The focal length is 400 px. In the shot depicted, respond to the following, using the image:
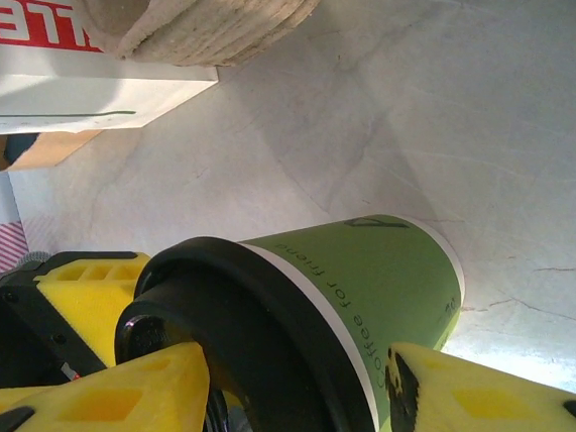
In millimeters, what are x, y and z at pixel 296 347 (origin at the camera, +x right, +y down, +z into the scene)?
(2, 29, 89)

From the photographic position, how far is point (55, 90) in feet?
0.637

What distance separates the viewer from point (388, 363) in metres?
0.092

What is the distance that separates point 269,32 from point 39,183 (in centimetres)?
50.4

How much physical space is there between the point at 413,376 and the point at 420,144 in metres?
0.120

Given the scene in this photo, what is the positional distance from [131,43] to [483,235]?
15.3 centimetres

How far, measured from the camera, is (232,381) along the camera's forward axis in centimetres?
8.2

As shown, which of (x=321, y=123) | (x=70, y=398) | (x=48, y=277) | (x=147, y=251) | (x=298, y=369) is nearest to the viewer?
(x=70, y=398)

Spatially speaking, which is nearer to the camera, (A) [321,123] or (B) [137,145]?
(A) [321,123]

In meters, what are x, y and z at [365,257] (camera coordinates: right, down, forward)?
(0.025, 0.013, 0.125)

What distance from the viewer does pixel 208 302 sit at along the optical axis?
9.2 centimetres

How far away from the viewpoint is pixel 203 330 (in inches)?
3.40

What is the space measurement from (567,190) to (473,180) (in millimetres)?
32

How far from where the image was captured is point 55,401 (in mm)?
66

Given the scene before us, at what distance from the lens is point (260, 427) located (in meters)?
0.079

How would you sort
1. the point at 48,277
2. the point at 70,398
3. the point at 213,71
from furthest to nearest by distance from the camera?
the point at 213,71 → the point at 48,277 → the point at 70,398

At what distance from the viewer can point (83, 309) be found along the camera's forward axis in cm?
16.2

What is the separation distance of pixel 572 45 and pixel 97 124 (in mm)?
267

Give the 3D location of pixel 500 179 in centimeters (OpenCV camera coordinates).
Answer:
(8.3, -1.4, 15.3)

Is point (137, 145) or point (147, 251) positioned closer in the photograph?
point (137, 145)

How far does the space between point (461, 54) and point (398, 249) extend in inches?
3.21

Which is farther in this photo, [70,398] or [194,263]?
[194,263]

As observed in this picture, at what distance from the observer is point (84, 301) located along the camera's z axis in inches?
6.32
